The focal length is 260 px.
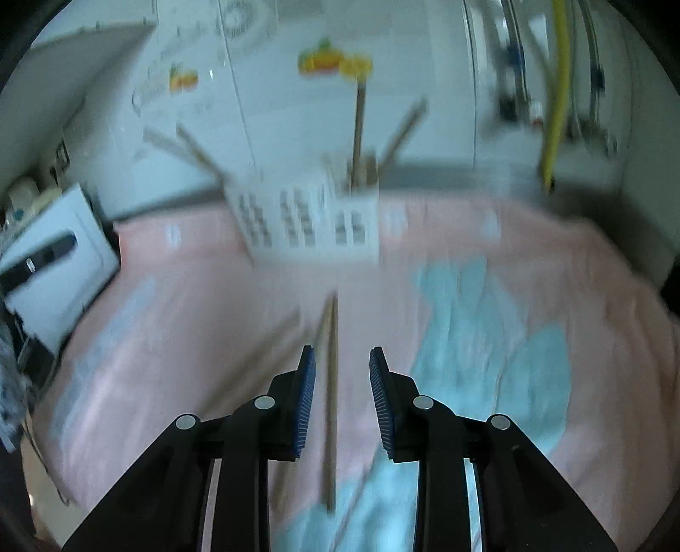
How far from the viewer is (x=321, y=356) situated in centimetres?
25.9

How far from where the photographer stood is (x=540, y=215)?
0.944 feet

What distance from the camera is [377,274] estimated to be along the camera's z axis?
337 mm

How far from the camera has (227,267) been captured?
1.301ft

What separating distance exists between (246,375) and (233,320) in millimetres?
86

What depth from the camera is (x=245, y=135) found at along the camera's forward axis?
335 mm

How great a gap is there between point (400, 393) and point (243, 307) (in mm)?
280

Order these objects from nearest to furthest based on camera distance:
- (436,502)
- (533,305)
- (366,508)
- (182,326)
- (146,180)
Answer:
(436,502)
(366,508)
(533,305)
(182,326)
(146,180)

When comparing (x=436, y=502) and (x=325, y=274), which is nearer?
(x=436, y=502)

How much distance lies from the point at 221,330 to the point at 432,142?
37.4 centimetres

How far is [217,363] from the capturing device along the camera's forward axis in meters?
0.26

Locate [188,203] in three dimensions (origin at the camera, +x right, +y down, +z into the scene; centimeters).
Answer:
(-28.2, -16.0, 41.2)

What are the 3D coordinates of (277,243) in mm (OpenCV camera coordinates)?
(-83, -61, 341)

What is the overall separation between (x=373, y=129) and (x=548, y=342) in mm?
345

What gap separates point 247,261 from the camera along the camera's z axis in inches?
15.73

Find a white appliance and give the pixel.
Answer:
(55,254)

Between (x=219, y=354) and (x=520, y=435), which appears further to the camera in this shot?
(x=219, y=354)

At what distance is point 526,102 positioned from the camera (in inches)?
7.43
